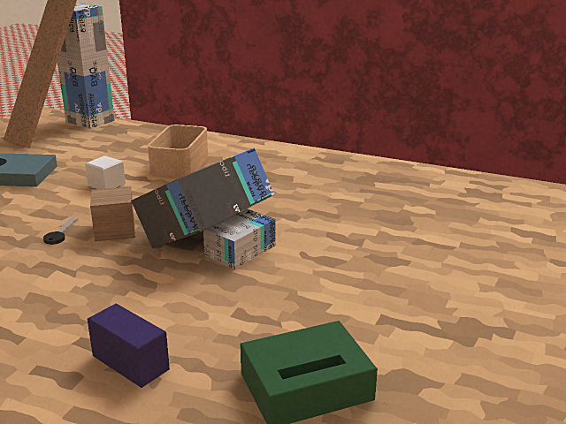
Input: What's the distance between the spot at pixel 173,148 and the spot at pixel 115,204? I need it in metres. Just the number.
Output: 0.145
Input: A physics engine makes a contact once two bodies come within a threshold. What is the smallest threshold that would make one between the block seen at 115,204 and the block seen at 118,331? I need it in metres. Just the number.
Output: 0.155
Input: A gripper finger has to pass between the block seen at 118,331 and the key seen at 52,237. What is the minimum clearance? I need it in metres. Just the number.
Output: 0.167
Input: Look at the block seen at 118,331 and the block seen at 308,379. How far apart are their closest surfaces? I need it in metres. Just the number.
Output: 0.048
